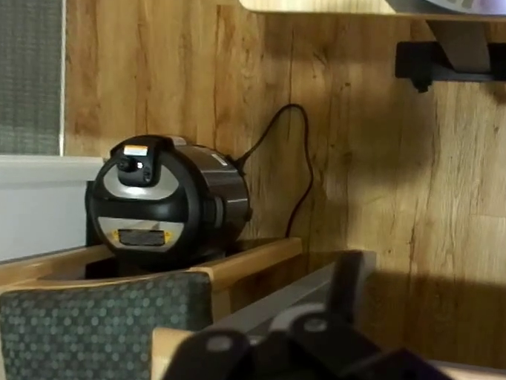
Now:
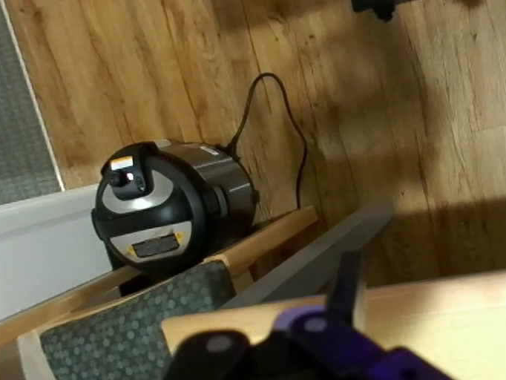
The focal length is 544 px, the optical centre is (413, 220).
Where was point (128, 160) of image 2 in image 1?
[143, 150]
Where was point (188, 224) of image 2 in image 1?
[180, 225]
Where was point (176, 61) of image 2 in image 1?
[214, 68]
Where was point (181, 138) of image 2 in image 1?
[194, 139]
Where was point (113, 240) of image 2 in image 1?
[101, 220]
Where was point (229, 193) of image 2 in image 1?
[227, 205]
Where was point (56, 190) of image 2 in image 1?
[54, 152]
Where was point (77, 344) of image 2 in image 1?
[37, 314]
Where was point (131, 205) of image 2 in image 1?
[131, 192]
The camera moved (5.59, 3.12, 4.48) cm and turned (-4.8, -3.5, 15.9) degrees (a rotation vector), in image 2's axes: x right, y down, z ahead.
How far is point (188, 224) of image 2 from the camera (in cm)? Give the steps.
Match in image 1: (180, 225)
Lens distortion: small
With the camera's turn undone = (180, 225) rotated by (4.8, 3.5, -15.9) degrees = (222, 238)
Parallax in x = 222 - 188 = 34 px
Pixels from centre = 222 - 413 = -191 px
Depth = (focal length * move right - pixels from centre * move ahead) / parallax = (544 * 5.59 - (-191) * 4.48) / 34 = (3040.96 - (-855.68)) / 34 = 3896.64 / 34 = 114.6 cm
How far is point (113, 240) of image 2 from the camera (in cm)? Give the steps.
Match in image 1: (101, 220)
Lens distortion: small
With the camera's turn undone = (101, 220) rotated by (4.8, 3.5, -15.9) degrees = (149, 254)
Parallax in x = 149 - 113 = 36 px
Pixels from centre = 149 - 413 = -264 px
Depth = (focal length * move right - pixels from centre * move ahead) / parallax = (544 * 5.59 - (-264) * 4.48) / 36 = (3040.96 - (-1182.72)) / 36 = 4223.68 / 36 = 117.3 cm
